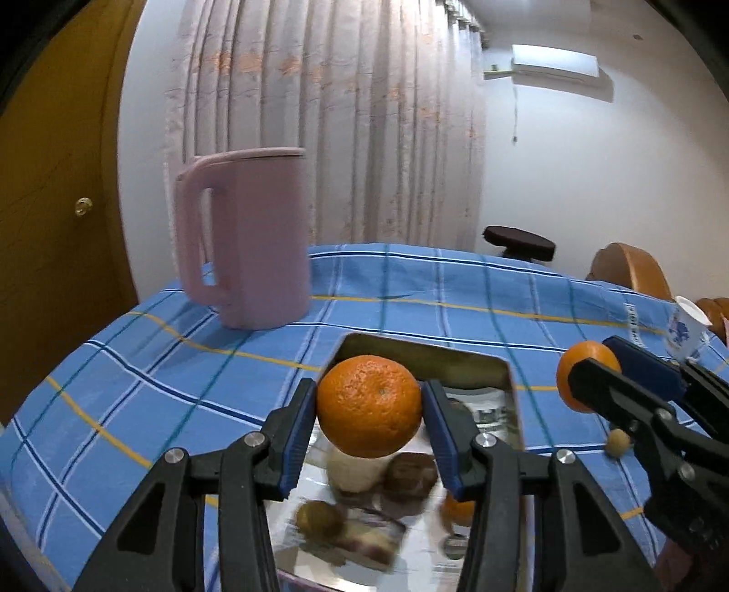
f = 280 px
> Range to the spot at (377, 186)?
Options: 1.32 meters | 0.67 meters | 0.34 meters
1.32 meters
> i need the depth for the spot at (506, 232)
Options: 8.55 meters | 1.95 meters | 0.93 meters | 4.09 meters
1.95 meters
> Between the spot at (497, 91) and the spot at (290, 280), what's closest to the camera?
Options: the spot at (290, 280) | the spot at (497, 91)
the spot at (290, 280)
